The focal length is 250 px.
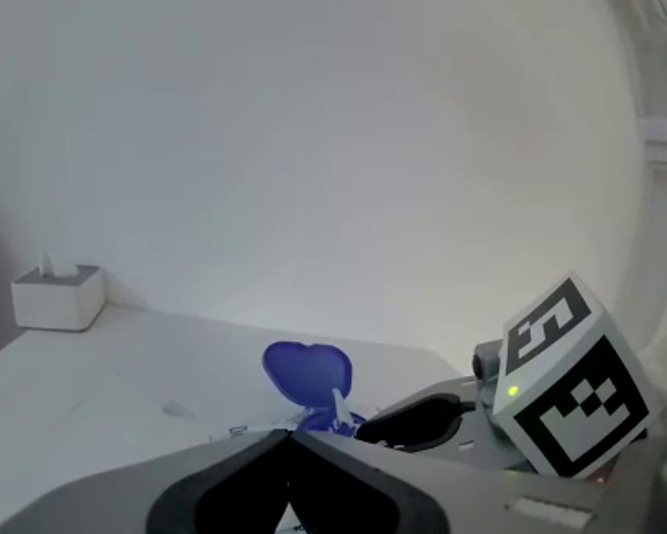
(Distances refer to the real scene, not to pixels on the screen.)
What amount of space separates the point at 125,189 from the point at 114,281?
163 millimetres

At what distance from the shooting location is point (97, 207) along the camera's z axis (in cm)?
30.0

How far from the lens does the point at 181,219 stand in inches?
13.99

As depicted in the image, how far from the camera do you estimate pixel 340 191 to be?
0.43 metres

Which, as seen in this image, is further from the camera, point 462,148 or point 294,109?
point 462,148

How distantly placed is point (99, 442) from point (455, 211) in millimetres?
651

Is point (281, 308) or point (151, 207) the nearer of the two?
point (151, 207)

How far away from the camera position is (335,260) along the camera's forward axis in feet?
1.49

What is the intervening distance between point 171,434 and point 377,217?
0.45 metres

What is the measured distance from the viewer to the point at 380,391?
13.75 inches

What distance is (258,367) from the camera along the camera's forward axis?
0.32 meters

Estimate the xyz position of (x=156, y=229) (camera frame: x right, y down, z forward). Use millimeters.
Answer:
(-283, -73, 344)

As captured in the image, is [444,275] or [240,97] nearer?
[240,97]

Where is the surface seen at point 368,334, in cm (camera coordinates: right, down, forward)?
(7.7, 13.9, 51.2)

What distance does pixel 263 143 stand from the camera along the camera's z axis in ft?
1.23

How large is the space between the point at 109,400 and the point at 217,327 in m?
0.23

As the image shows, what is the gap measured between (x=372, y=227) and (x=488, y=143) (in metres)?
0.34

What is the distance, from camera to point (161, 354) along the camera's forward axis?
0.26 metres

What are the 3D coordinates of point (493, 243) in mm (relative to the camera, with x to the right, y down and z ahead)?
(381, -64, 568)

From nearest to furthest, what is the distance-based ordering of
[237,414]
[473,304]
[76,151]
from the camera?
1. [237,414]
2. [76,151]
3. [473,304]

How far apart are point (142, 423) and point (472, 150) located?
698mm

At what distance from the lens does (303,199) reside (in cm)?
41.4

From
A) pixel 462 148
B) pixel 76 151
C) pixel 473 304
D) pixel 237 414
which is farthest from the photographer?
pixel 473 304
